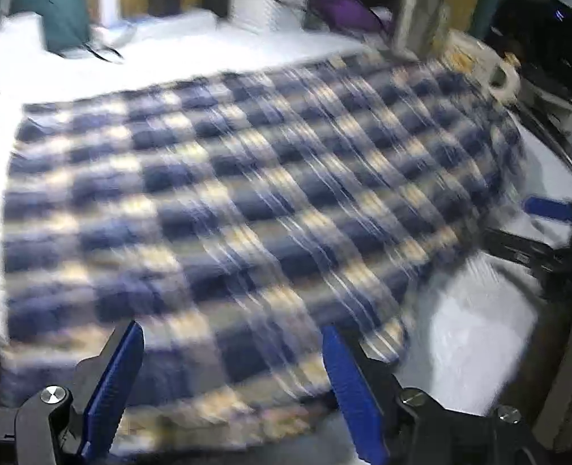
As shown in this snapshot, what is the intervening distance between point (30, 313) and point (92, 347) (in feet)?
0.119

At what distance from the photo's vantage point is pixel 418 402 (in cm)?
7.5

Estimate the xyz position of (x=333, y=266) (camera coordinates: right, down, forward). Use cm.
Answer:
(2.5, 1.8, 17.9)

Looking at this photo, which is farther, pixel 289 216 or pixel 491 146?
pixel 491 146

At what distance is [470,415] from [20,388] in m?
0.155

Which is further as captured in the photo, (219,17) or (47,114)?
(219,17)

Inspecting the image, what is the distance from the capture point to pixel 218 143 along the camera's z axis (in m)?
0.232

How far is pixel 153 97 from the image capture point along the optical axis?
258 millimetres

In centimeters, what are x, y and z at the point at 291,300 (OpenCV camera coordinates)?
(0.3, 3.2, 16.2)

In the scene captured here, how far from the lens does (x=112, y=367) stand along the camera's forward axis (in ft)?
0.267

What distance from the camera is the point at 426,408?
0.238ft

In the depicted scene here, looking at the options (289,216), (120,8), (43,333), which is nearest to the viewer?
(43,333)

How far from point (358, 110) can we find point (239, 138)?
116 mm

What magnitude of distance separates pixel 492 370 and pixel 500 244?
8.8cm

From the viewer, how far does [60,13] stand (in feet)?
0.974

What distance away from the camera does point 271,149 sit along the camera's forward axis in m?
0.237

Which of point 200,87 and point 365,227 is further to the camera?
point 200,87

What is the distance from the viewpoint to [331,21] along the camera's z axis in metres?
0.526

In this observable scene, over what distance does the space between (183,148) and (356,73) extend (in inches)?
7.87

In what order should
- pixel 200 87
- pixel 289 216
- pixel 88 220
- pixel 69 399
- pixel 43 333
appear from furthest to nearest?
1. pixel 200 87
2. pixel 289 216
3. pixel 88 220
4. pixel 43 333
5. pixel 69 399

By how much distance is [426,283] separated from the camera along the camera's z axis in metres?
0.193

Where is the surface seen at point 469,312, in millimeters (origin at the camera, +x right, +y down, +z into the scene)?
(116, 48, 191)

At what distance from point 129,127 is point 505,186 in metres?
0.334
